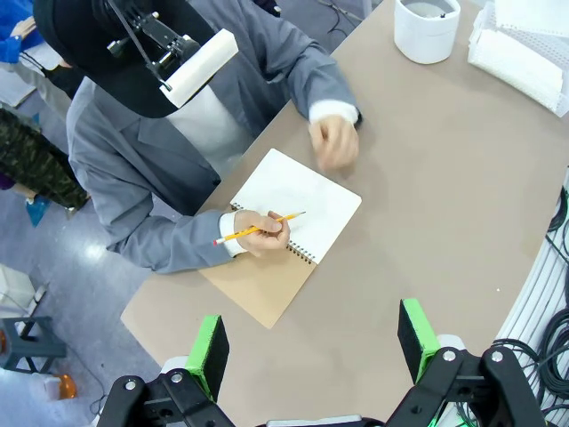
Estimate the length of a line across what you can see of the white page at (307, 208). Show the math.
Physical size ≈ 21.0 cm
Opposite edges: (253, 170), (341, 232)
Size in pixels = √((341 − 253)² + (232 − 170)²) = 108 px
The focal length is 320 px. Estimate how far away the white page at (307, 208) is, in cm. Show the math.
Depth = focal length × physical size / size in pixels = 320 × 21.0 / 108 = 62.2 cm
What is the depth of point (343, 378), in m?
0.485
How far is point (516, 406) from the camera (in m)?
0.060
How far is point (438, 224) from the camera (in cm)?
52.3
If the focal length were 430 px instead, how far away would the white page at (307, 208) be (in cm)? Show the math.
Depth = focal length × physical size / size in pixels = 430 × 21.0 / 108 = 83.6 cm
